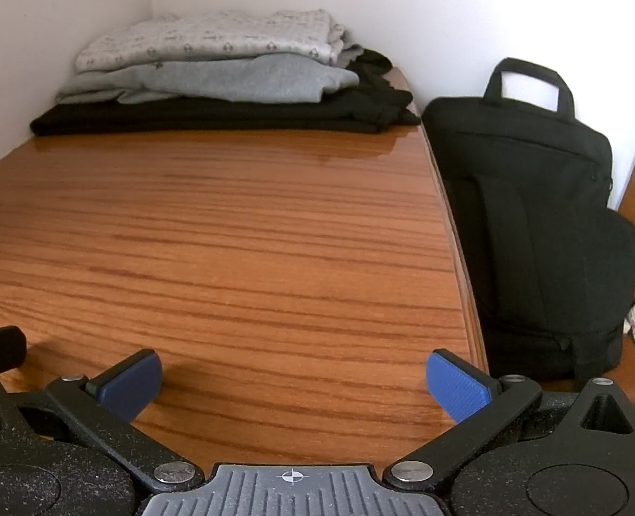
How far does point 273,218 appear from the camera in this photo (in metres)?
0.231

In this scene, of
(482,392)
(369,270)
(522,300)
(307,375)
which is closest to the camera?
(482,392)

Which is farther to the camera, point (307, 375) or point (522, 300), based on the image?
point (522, 300)

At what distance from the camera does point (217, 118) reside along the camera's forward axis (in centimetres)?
35.4

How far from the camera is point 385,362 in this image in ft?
0.506

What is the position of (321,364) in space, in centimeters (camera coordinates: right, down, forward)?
(0.2, 4.0, 15.2)

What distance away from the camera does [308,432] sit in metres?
0.128

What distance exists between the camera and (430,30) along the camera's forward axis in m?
0.570

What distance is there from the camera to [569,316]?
0.456m

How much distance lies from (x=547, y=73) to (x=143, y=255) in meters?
0.765

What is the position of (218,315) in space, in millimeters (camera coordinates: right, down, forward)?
(-42, 24, 168)

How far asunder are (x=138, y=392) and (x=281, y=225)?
13.9 cm

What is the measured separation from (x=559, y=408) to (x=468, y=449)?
0.104 feet

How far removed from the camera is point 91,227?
218 millimetres

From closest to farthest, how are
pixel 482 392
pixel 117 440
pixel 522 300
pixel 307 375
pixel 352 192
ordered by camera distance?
pixel 117 440
pixel 482 392
pixel 307 375
pixel 352 192
pixel 522 300

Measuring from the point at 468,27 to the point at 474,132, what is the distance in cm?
18.6

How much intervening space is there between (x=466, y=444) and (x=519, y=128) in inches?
29.26

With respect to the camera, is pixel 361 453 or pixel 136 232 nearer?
pixel 361 453

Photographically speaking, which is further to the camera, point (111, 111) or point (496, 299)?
point (496, 299)

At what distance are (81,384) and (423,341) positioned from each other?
0.129m

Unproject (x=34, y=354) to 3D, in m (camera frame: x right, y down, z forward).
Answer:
(-0.119, 0.041, 0.139)

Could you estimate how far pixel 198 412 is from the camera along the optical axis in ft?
0.428

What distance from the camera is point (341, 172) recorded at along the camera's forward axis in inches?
11.14
